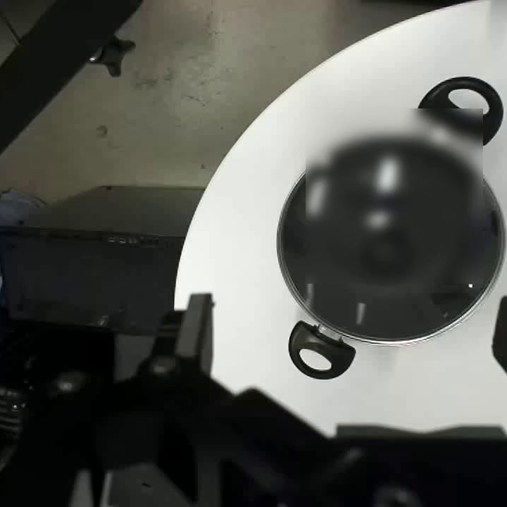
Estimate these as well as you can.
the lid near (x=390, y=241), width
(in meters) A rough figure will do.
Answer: 0.25 m.
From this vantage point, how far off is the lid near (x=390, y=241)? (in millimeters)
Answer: 658 mm.
